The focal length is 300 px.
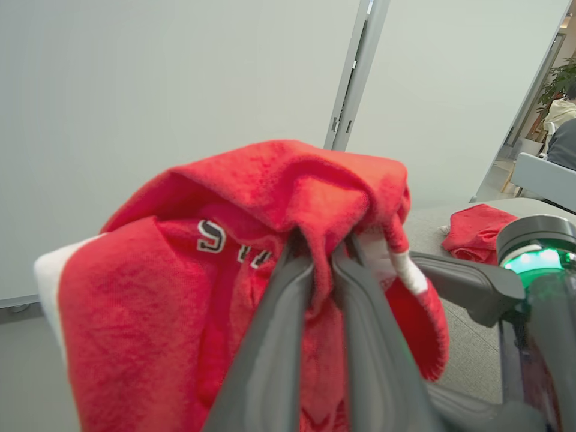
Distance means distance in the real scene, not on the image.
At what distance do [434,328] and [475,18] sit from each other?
1.079 meters

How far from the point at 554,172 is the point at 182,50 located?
2.844 metres

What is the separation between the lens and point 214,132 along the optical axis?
619 mm

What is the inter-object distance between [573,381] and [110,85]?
0.623m

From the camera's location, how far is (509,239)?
0.152 meters

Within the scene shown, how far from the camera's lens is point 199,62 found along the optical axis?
53.9 centimetres

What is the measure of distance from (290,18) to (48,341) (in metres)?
0.803

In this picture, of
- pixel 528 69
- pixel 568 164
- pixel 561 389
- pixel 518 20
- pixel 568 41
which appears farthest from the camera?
pixel 568 41

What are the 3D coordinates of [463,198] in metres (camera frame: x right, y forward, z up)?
(0.844, 1.337, 0.085)

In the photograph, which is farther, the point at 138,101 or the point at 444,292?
the point at 138,101

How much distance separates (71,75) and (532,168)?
9.960ft

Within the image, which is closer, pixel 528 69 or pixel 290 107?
pixel 290 107

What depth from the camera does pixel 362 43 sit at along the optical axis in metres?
0.691

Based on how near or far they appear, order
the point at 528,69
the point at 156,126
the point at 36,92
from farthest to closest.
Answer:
the point at 528,69, the point at 156,126, the point at 36,92

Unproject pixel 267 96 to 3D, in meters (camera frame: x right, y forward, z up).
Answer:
(-0.042, 0.636, 0.260)

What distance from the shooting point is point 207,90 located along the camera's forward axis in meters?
0.571

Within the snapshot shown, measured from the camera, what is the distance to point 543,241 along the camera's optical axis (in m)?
0.135

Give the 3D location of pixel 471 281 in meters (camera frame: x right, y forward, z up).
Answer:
(0.080, 0.122, -0.029)

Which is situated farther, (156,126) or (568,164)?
(568,164)

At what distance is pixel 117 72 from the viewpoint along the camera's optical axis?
1.604ft

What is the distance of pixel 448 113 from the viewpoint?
968 millimetres

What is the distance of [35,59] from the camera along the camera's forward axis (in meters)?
0.432

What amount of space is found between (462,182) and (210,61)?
3.875 feet
